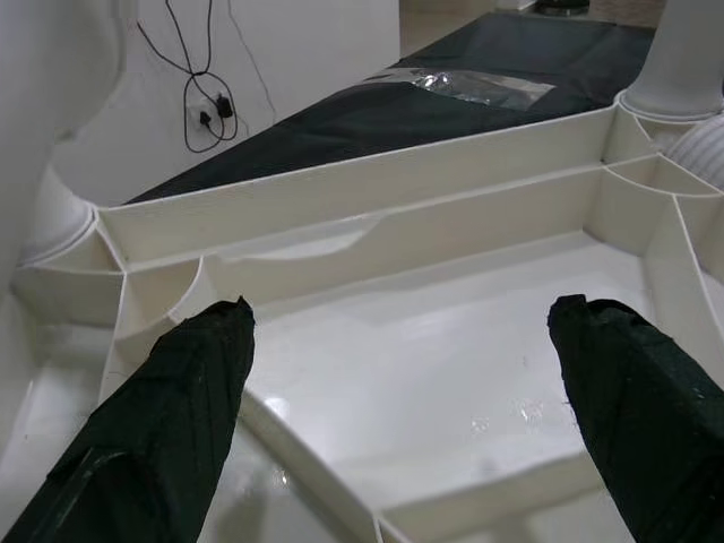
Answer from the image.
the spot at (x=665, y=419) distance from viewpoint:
2.6 inches
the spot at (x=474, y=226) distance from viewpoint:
7.8 inches
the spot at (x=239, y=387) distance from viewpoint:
3.7 inches
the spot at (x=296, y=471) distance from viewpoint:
5.4 inches
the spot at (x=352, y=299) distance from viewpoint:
7.7 inches
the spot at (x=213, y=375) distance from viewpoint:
3.1 inches
